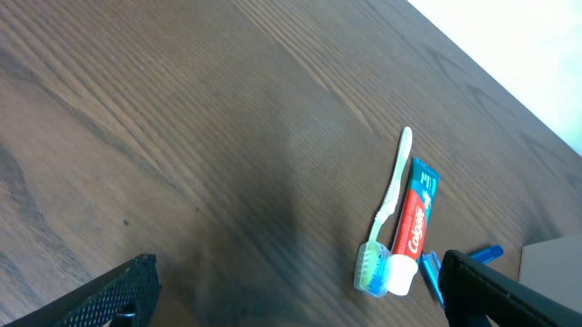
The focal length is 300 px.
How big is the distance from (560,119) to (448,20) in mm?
261

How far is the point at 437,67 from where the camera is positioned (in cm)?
44.3

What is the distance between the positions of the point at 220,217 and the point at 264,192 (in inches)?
1.50

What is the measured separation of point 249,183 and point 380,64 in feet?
0.84

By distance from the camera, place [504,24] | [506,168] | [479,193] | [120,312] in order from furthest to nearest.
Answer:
[504,24] → [506,168] → [479,193] → [120,312]

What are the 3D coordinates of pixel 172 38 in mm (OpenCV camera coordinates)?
(-103, -107, 251)

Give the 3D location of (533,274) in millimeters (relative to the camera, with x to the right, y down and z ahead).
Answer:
(234, 108, 284)

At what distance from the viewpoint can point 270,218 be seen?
0.21 metres

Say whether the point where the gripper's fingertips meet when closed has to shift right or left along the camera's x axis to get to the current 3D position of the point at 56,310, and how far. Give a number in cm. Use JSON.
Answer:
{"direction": "left", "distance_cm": 4.8}

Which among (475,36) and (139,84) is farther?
(475,36)

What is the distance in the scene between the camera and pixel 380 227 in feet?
0.82

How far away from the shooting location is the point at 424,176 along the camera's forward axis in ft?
0.95

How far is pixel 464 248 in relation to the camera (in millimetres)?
281

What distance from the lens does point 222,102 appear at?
241mm

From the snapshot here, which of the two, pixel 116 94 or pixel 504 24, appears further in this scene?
pixel 504 24

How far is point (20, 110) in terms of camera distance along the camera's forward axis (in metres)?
0.17

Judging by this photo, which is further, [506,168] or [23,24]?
[506,168]

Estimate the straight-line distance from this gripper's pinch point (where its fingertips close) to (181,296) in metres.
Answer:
0.10

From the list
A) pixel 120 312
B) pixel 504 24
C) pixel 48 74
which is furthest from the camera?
pixel 504 24

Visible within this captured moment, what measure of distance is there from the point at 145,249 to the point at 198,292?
1.56 inches

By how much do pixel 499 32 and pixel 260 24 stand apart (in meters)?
0.42

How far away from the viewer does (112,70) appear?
0.21 m

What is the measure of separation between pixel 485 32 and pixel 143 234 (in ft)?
1.91

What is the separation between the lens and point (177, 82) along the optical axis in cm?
23.3

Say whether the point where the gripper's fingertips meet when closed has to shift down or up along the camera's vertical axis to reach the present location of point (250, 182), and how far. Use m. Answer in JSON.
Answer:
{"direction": "up", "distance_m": 0.020}

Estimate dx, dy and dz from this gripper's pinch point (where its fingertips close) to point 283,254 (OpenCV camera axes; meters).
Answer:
(-0.006, 0.028, 0.107)

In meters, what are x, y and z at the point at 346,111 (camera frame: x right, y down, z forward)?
(0.054, -0.054, 0.303)
